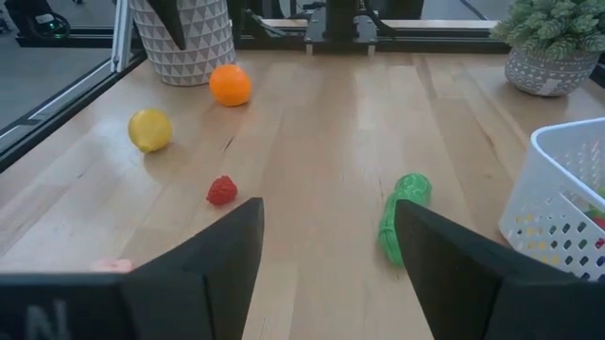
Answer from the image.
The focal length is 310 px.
Operator: Say the patterned plant pot located at 185,66 is blown leftward. Does it drift toward the edge or the middle of the image?
Robot: the edge
Operator: From which side should air be blown at the patterned plant pot located at 185,66 to move it toward the photo's middle, right or left?
Robot: left
